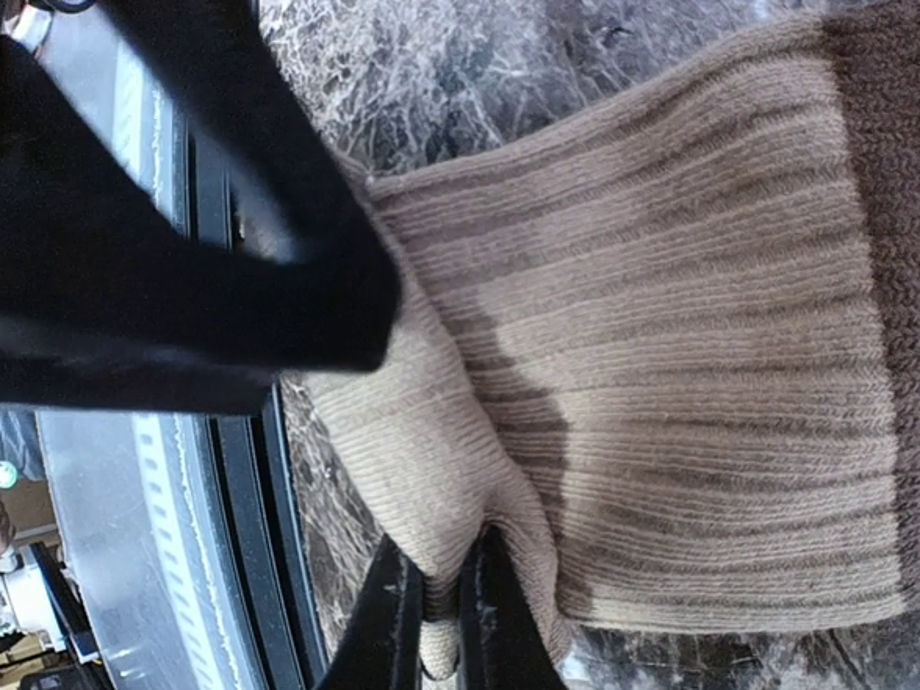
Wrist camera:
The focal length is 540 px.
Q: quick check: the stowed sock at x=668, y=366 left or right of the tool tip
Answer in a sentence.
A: With the gripper as reference, the stowed sock at x=668, y=366 sits to the right.
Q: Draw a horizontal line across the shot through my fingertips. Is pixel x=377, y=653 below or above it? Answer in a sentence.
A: Pixel x=377, y=653 appears below the fingertips in the shot.
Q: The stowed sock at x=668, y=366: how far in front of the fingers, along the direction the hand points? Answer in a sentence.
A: To be level with the stowed sock at x=668, y=366, the gripper must still advance 0.006 metres.
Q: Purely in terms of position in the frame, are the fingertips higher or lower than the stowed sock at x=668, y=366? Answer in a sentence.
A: In the frame, the fingertips appear lower than the stowed sock at x=668, y=366.
